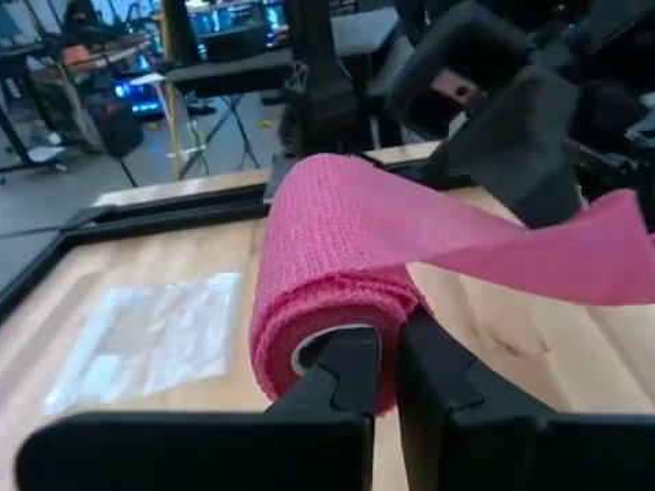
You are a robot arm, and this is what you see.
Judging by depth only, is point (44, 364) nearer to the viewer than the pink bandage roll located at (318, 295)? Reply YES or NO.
NO
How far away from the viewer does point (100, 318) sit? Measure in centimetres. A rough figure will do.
It's roughly 47 centimetres from the lens.
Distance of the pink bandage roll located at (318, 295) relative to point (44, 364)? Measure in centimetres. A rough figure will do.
My estimate is 43 centimetres.
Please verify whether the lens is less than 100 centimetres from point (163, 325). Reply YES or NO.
YES
